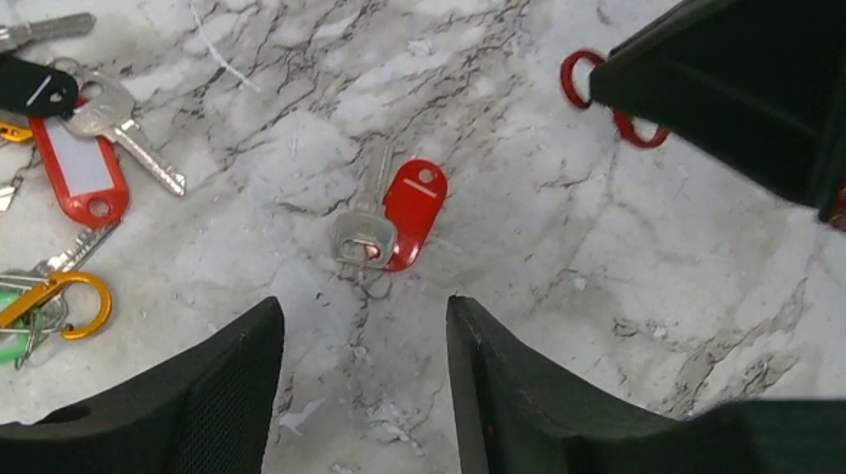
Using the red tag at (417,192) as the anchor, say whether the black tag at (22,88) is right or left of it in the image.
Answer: left
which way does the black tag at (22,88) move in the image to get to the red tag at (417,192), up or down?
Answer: down
